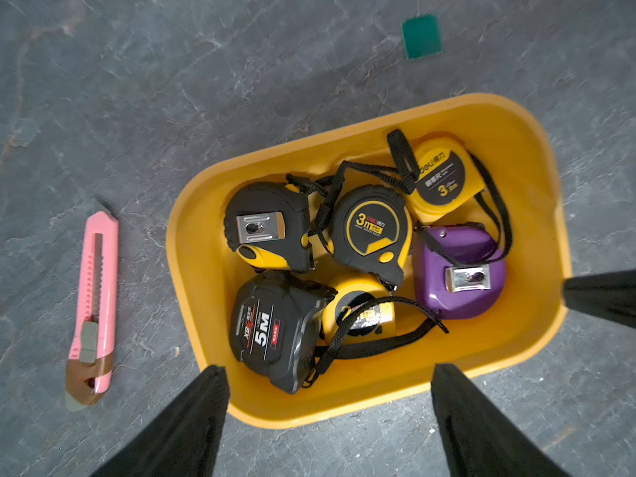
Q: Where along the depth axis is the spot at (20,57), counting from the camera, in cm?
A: 21.1 centimeters
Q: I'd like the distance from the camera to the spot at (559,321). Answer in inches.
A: 6.9 inches
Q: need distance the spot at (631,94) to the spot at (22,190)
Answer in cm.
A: 51.3 centimeters
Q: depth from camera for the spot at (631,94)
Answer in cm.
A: 21.7 centimeters
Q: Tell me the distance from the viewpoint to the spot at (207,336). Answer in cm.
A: 18.2 centimeters
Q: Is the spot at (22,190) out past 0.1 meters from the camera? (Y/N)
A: Y
